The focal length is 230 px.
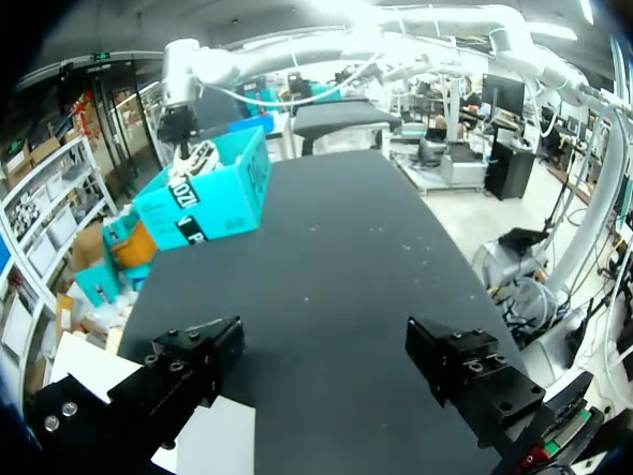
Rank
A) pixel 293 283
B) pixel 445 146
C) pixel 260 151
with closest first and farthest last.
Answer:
pixel 293 283 → pixel 260 151 → pixel 445 146

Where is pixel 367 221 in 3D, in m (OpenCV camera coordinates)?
(0.106, -0.034, 0.463)

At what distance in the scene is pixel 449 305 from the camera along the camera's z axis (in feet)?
0.94

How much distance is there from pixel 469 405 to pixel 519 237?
44.48 inches

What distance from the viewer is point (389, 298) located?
316 mm

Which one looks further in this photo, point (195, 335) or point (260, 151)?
point (260, 151)

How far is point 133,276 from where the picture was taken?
125.1cm

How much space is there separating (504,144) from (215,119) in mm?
2547

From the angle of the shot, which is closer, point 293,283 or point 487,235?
point 293,283

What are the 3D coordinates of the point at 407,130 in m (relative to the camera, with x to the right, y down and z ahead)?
(1.313, -1.581, 2.875)

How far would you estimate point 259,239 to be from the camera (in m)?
0.47

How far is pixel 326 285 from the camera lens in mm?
354

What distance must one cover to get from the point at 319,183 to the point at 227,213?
27.5 centimetres

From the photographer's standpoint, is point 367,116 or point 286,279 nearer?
point 286,279

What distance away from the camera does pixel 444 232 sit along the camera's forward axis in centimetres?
40.6

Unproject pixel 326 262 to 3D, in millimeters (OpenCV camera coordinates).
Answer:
(18, 43, 393)

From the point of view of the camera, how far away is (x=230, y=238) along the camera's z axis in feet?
1.60

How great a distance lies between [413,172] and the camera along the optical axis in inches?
80.40

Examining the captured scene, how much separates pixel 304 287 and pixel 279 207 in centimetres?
26.0

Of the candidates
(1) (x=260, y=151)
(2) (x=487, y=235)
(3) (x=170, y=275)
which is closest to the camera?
(3) (x=170, y=275)

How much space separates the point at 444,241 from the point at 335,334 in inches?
10.65

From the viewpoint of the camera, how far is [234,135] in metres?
0.70

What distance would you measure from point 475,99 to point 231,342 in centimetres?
352.1
